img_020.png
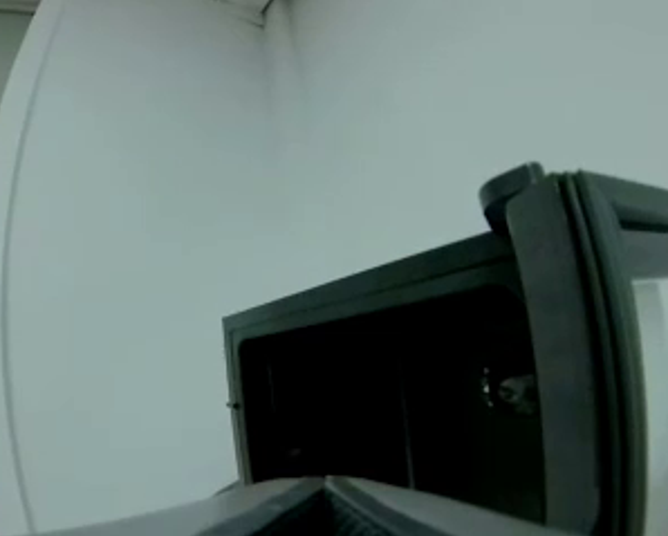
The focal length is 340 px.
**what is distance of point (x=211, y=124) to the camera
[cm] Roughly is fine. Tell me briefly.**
Looks like 121 cm.

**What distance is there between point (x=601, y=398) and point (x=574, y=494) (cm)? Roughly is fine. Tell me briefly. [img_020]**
Just about 4 cm.

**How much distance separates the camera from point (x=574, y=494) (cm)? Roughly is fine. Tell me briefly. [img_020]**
Roughly 10 cm from the viewpoint.

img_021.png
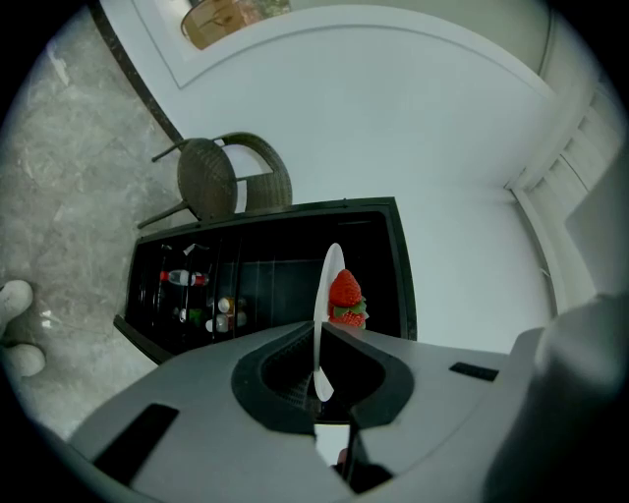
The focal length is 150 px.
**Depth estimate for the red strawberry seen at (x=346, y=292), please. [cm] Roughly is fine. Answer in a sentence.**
It's 13 cm away.

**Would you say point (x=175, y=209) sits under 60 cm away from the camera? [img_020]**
nope

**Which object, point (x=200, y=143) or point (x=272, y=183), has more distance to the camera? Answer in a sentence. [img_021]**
I think point (x=272, y=183).

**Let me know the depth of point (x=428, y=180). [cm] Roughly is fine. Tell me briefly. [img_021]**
86 cm.

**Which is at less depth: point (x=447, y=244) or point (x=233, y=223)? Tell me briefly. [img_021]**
Point (x=233, y=223), it seems.

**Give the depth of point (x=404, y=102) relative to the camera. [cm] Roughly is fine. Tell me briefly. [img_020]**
Roughly 94 cm.

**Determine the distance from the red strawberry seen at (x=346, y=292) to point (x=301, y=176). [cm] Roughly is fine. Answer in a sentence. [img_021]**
It's about 89 cm.

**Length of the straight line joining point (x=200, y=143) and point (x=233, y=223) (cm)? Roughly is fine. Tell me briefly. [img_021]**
Approximately 51 cm.

